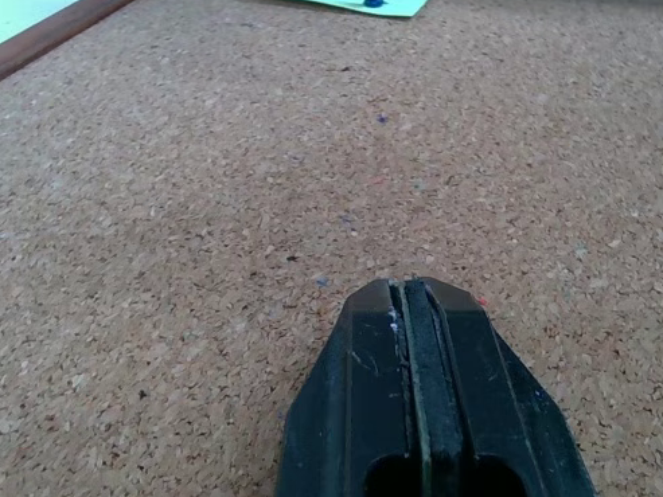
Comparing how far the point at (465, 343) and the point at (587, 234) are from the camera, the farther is the point at (587, 234).
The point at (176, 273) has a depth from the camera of 12.1 cm.
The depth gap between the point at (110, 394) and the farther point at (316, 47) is 8.9 cm.
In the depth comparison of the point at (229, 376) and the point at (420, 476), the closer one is the point at (420, 476).
